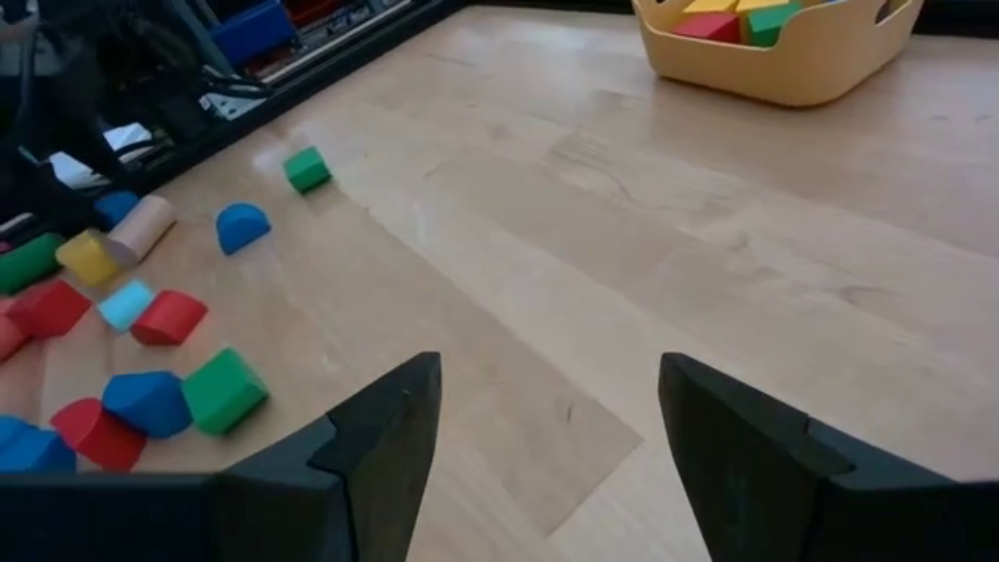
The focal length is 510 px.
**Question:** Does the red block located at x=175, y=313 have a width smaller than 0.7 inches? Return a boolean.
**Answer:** false

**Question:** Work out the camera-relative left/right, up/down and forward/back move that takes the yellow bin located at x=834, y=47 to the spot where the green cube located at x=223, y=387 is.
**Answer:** left by 11.7 inches / down by 6.6 inches / back by 0.4 inches

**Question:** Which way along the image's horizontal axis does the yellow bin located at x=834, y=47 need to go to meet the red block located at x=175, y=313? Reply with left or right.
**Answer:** left

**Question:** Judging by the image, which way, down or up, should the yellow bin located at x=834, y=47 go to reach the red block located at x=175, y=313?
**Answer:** down

